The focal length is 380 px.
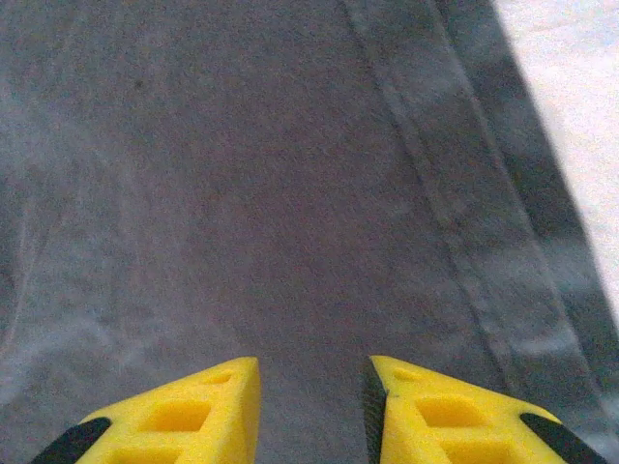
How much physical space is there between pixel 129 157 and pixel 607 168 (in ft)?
0.563

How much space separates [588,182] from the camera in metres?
0.098

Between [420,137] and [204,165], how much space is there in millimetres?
83

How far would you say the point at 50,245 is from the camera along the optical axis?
8.08 inches

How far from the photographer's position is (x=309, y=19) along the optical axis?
121 millimetres

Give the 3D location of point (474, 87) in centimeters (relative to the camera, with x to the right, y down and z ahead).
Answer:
(4.7, -4.1, 10.5)

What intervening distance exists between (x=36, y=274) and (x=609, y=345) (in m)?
0.264

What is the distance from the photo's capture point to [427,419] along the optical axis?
0.071 metres

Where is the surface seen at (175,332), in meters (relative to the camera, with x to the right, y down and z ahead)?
(-0.060, 0.046, 0.175)

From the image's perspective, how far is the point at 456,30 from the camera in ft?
0.342

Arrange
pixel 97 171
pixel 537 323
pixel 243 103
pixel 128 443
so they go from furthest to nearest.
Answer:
1. pixel 97 171
2. pixel 243 103
3. pixel 537 323
4. pixel 128 443

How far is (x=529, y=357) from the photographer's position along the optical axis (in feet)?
0.367

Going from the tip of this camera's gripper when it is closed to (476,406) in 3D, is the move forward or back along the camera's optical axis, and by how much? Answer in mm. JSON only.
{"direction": "back", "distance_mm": 27}

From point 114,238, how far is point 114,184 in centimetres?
2.6

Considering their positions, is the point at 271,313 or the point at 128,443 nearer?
the point at 128,443

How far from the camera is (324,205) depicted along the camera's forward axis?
13.1 centimetres

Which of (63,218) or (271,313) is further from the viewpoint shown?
(63,218)

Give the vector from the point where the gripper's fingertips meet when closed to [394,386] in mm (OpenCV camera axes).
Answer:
(16, -5, -20)

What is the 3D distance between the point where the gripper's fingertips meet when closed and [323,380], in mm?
57

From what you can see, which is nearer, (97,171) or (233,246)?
(233,246)

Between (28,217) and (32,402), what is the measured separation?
0.128 meters

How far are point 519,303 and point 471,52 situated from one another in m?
0.072

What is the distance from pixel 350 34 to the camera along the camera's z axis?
0.382ft

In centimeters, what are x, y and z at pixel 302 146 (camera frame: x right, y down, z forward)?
(-0.1, -3.0, 13.1)

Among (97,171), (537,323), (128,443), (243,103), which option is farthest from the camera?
(97,171)

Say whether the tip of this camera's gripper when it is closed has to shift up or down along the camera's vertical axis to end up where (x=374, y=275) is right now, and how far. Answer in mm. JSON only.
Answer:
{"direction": "up", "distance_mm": 21}

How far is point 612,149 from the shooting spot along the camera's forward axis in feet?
0.310
